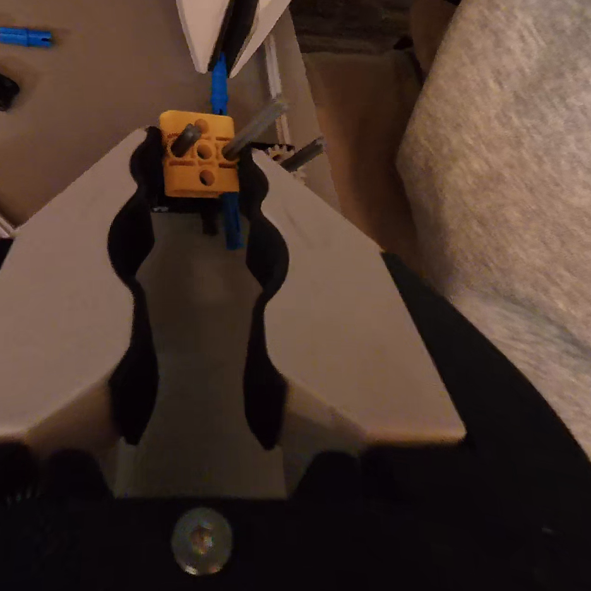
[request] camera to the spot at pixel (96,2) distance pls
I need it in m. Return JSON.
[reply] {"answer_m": 0.156}
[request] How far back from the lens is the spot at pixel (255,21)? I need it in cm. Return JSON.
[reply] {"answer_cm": 13.9}
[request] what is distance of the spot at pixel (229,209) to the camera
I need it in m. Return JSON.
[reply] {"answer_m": 0.152}
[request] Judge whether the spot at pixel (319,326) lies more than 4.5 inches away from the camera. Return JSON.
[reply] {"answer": false}
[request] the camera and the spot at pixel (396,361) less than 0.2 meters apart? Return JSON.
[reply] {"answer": true}
